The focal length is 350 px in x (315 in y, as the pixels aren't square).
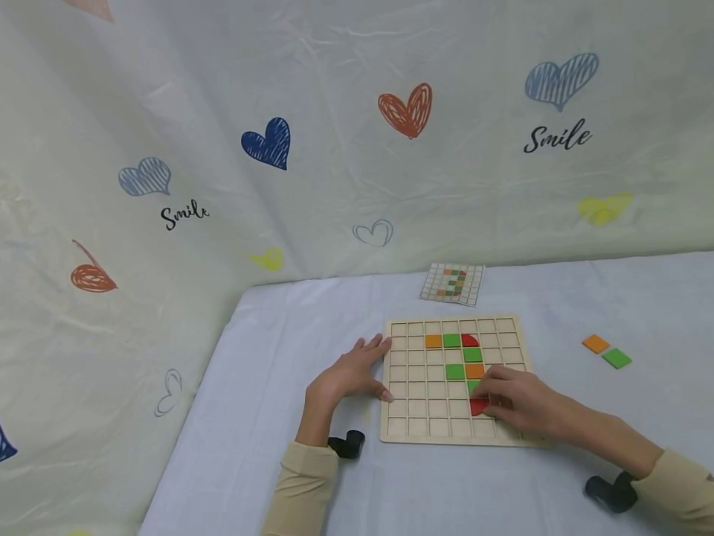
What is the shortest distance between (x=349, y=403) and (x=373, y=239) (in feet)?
1.093

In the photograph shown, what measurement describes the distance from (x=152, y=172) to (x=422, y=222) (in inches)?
17.71

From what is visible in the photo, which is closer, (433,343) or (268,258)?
(433,343)

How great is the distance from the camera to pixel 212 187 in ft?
1.886

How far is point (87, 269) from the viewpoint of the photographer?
0.408 m

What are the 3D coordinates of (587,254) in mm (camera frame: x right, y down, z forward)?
(428, -27, 645)

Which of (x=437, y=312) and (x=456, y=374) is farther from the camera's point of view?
(x=437, y=312)

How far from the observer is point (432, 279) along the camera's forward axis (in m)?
0.684

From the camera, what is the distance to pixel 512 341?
55.0 cm

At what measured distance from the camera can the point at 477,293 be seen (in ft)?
2.067

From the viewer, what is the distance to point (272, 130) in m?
0.525

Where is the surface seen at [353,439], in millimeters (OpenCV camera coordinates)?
(-5, 264, 485)

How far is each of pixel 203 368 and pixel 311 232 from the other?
1.160ft

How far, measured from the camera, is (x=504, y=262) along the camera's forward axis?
676 millimetres

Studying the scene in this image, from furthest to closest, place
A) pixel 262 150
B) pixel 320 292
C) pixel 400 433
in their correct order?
pixel 320 292 → pixel 262 150 → pixel 400 433

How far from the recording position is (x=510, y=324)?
57.1 centimetres

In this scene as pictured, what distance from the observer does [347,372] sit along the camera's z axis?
467 millimetres

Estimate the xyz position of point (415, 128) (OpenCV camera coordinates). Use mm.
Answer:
(86, -228, 512)

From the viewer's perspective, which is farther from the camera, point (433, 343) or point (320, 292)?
point (320, 292)

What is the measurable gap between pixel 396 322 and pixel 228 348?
0.330m

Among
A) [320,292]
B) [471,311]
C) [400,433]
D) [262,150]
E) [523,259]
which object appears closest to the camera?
[400,433]

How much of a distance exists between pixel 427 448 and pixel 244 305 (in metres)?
0.475

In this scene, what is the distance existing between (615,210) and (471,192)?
9.41 inches
